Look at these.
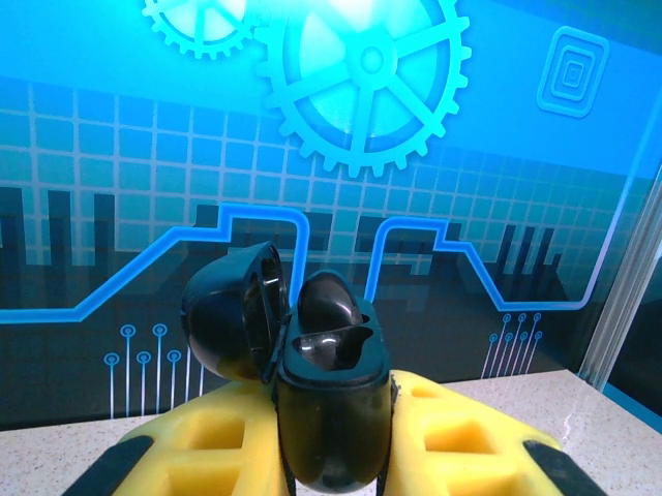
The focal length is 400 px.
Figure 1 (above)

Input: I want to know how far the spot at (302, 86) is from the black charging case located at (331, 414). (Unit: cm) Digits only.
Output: 47.0
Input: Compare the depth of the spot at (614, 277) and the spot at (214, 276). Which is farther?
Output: spot at (614, 277)
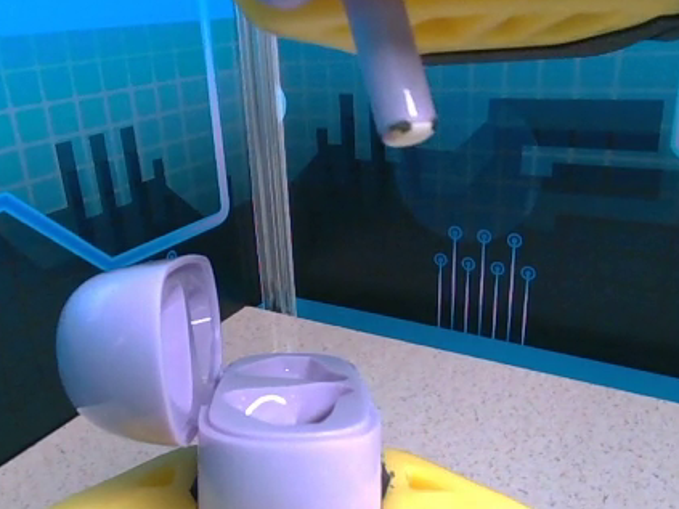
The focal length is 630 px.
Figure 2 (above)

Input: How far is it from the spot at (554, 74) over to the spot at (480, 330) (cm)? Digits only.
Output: 32.6
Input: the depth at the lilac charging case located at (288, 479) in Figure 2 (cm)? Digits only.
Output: 6.3
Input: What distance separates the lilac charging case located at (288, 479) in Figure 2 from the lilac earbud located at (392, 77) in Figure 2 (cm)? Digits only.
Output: 4.1
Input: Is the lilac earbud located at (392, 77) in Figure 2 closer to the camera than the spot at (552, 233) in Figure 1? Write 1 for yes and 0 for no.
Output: 1
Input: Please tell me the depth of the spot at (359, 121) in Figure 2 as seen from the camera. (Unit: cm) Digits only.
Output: 81.5
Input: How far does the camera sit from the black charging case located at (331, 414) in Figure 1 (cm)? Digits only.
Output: 6.6
